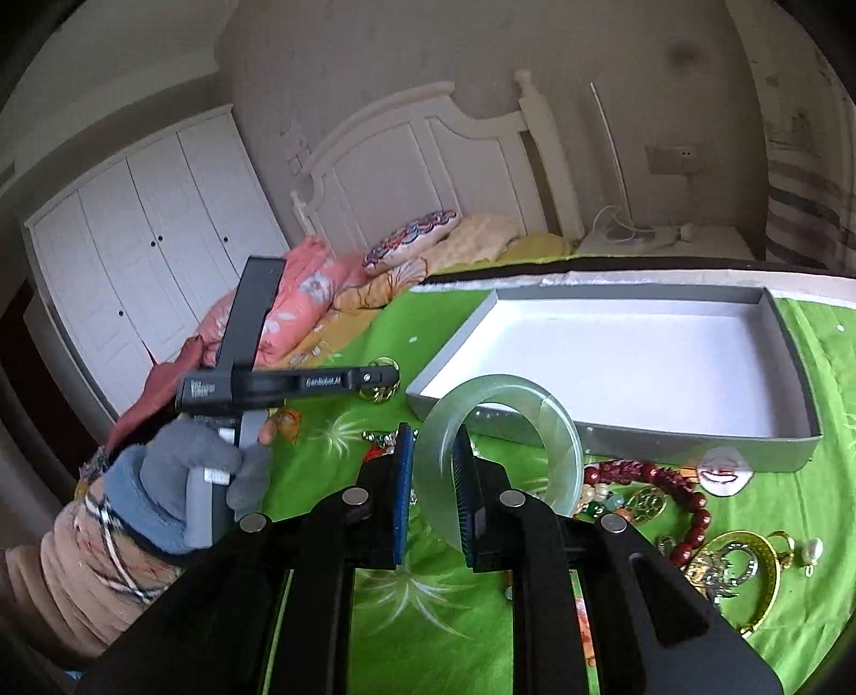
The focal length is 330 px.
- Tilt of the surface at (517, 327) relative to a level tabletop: 3 degrees
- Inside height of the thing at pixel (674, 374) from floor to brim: 2.6 cm
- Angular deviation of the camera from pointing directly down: 62 degrees
